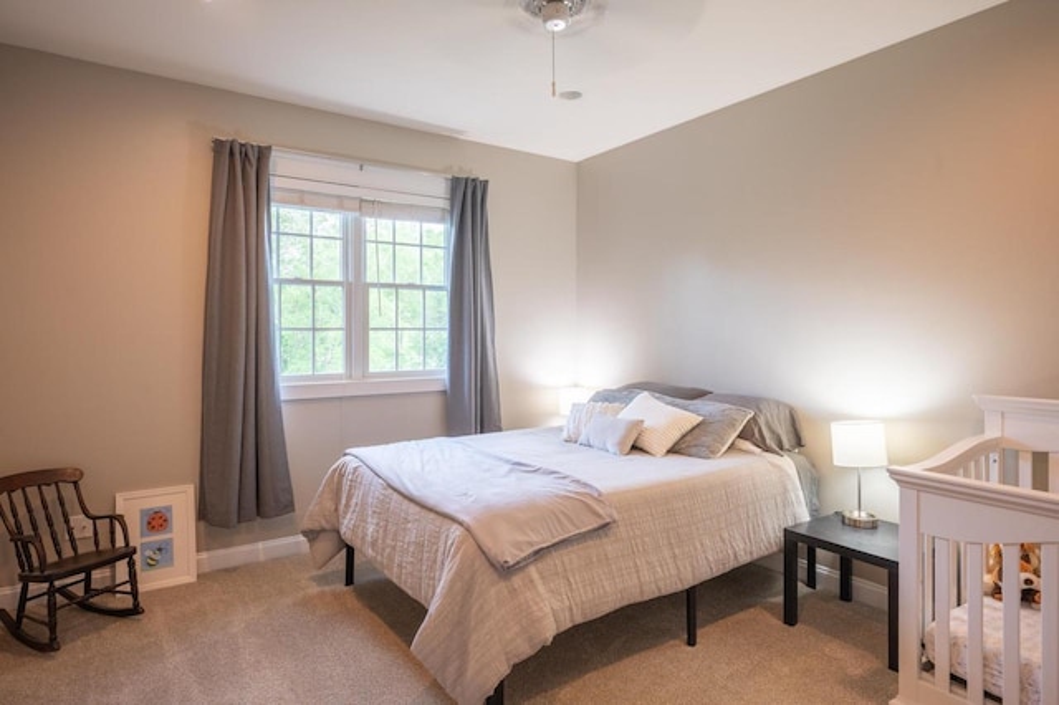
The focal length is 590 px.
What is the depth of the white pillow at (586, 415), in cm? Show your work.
Edges: (565, 441), (619, 403)
Actual size ≈ 38.9 cm
Size in the image = √((619 − 565)² + (441 − 403)²) = 66 px
Distance from the camera = focal length × actual size ÷ size in the image = 590 × 38.9 ÷ 66 = 347.7 cm
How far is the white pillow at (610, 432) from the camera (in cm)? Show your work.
Edges: (584, 425), (636, 440)
Actual size ≈ 28.3 cm
Size in the image = √((636 − 584)² + (440 − 425)²) = 54 px
Distance from the camera = focal length × actual size ÷ size in the image = 590 × 28.3 ÷ 54 = 309.2 cm
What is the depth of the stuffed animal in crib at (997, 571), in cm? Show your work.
Edges: (1031, 543), (1031, 606)
Actual size ≈ 22.4 cm
Size in the image = 606 − 543 = 63 px
Distance from the camera = focal length × actual size ÷ size in the image = 590 × 22.4 ÷ 63 = 209.8 cm
